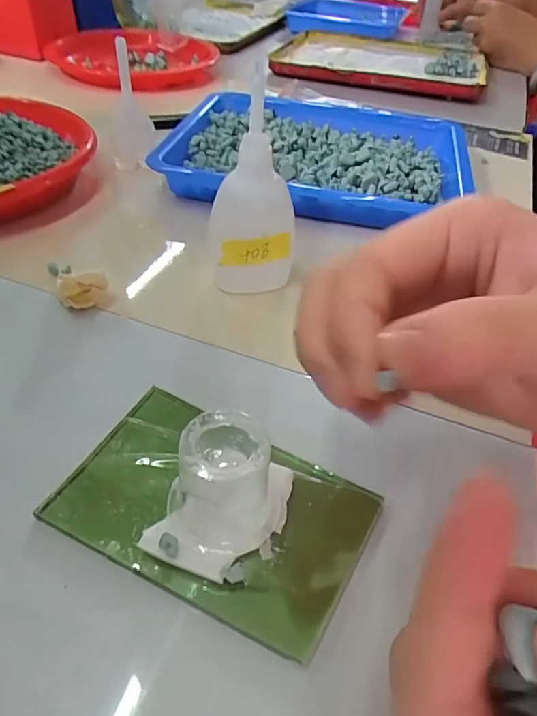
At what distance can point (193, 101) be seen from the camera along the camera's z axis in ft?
1.673

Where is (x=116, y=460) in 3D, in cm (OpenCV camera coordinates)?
(-5.7, 3.8, 18.6)

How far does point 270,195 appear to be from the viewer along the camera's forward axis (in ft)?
0.781

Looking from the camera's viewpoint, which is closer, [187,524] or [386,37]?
[187,524]

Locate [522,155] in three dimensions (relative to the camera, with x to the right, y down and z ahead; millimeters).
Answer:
(226, -181, 443)

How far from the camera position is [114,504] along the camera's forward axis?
0.174m

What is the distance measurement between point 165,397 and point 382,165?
0.241 m

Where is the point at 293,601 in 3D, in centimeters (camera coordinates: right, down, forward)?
(0.8, 7.6, 15.5)

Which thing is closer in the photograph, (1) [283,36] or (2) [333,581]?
(2) [333,581]

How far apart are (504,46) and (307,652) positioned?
739 mm

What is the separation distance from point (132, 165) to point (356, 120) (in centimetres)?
19.0

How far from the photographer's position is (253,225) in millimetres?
246

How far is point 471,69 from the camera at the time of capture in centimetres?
58.9

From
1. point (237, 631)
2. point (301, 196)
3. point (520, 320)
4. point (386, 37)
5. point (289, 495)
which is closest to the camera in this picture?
point (520, 320)

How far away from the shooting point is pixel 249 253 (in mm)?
256

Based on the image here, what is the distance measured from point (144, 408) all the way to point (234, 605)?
87 millimetres

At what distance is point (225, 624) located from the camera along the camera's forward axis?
151 mm

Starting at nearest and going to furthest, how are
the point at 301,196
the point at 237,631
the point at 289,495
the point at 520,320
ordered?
the point at 520,320 < the point at 237,631 < the point at 289,495 < the point at 301,196

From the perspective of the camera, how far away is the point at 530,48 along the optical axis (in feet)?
2.084

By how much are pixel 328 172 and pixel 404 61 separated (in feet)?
1.424

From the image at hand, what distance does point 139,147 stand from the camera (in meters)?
0.377

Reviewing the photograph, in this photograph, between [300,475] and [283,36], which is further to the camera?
[283,36]
